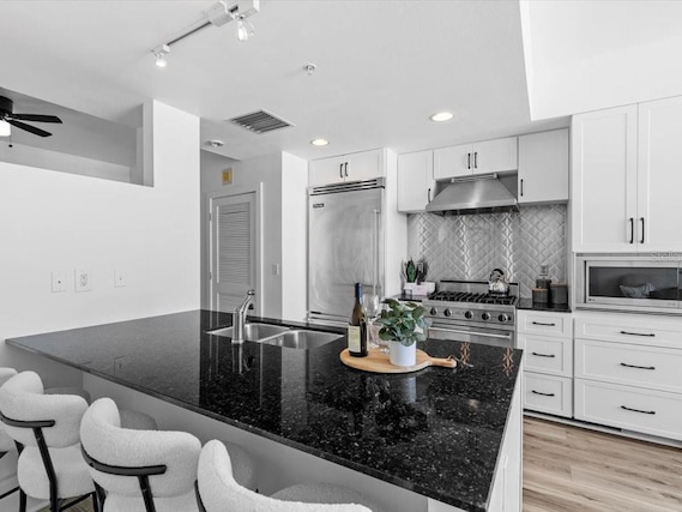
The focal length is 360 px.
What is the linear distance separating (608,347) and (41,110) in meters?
5.20

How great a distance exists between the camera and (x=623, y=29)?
247 cm

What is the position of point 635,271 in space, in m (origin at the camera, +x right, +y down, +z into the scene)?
(2.10, 0.11, 2.66)

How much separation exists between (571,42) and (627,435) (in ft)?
9.22

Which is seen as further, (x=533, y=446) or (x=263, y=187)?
(x=263, y=187)

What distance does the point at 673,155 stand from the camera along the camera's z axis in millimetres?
2532

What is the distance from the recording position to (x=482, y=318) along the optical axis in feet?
9.94

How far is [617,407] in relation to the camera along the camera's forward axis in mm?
2634

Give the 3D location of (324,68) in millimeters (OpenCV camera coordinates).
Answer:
(-97, -1045, 2011)

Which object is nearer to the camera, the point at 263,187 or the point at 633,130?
the point at 633,130

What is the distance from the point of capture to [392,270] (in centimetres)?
364

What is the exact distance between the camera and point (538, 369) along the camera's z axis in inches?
114

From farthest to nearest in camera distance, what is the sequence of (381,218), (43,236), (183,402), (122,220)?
(381,218) > (122,220) > (43,236) > (183,402)

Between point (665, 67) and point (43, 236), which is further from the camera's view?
point (665, 67)

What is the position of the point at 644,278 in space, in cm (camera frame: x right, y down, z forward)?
(214, 16, 263)

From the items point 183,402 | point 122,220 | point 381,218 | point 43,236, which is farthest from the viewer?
point 381,218

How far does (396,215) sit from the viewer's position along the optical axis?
12.2ft

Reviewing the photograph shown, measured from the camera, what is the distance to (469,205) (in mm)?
3197

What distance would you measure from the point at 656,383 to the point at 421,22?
2752mm

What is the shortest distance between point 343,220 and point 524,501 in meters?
2.60

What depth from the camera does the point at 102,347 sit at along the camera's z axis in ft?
5.35

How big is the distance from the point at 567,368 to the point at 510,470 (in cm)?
207

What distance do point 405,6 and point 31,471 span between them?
7.36ft
